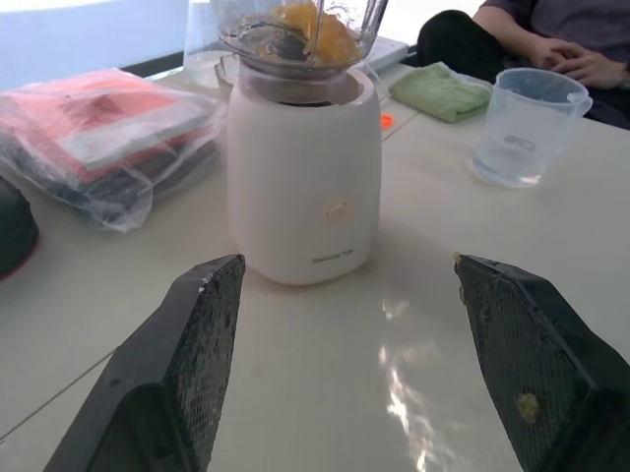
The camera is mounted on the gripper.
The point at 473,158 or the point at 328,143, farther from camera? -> point at 473,158
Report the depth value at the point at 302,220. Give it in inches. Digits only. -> 11.2
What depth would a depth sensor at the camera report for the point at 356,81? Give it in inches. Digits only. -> 11.3
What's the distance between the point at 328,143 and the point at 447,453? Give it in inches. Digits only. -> 8.3
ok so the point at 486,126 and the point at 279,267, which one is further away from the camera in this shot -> point at 486,126
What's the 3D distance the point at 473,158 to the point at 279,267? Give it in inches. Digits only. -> 12.3
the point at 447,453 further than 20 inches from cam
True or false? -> false
